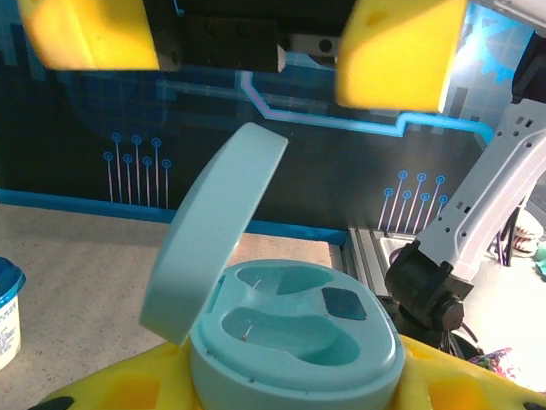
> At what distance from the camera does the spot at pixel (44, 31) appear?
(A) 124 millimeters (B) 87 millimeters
(A) 124 millimeters
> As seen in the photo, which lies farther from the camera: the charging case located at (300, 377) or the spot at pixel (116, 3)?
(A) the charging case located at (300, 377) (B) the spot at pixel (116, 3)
(B) the spot at pixel (116, 3)
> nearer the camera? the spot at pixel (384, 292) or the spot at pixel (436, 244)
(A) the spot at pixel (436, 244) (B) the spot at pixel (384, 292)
(A) the spot at pixel (436, 244)
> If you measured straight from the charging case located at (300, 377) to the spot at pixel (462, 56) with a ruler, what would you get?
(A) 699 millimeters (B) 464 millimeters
(A) 699 millimeters
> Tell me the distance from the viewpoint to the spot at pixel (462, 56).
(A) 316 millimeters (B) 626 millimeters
(B) 626 millimeters
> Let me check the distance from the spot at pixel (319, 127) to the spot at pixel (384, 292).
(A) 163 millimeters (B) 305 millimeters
(B) 305 millimeters
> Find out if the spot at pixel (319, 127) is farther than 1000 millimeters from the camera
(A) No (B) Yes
(A) No
